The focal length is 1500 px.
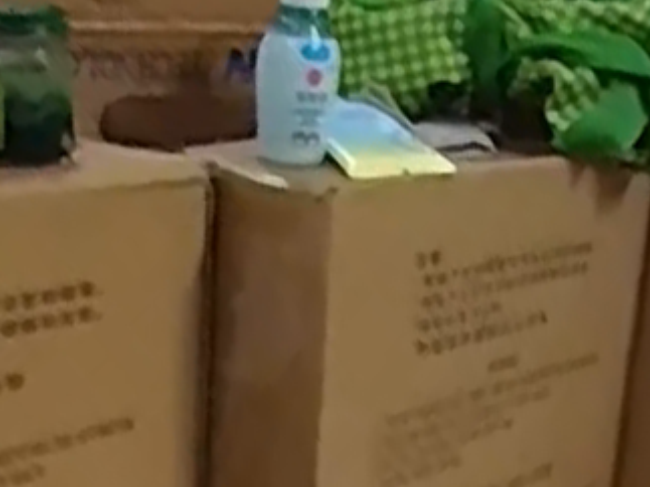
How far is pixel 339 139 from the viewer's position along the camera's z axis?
732 millimetres

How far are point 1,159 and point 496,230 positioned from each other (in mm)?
256

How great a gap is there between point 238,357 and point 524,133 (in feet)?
0.910

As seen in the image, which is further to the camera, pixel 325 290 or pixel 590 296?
pixel 590 296

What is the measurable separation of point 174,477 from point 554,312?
0.238 metres

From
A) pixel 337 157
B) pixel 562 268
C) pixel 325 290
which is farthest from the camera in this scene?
pixel 562 268

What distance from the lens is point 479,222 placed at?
76.0 cm

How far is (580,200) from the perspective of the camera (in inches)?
32.33

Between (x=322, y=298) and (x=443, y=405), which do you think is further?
(x=443, y=405)

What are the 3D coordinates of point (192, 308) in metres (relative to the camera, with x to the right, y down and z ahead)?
(-0.062, 0.031, 0.705)

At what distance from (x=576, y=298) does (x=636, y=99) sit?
0.119 meters

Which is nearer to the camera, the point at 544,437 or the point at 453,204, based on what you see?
the point at 453,204

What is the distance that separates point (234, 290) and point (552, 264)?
0.199m

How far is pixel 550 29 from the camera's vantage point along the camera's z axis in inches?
31.69

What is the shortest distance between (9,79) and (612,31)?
0.325 meters

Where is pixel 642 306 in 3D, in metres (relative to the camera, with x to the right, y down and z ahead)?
(0.190, 0.038, 0.890)

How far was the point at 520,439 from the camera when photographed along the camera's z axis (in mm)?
832

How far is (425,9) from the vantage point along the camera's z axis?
828 mm

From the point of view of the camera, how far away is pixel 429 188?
724 mm

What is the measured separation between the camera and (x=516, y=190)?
0.778 meters

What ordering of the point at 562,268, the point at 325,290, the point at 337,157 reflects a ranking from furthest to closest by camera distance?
the point at 562,268 > the point at 337,157 > the point at 325,290

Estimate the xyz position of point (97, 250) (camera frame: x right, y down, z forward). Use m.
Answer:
(-0.099, 0.003, 0.654)

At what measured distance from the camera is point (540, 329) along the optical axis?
2.702 ft
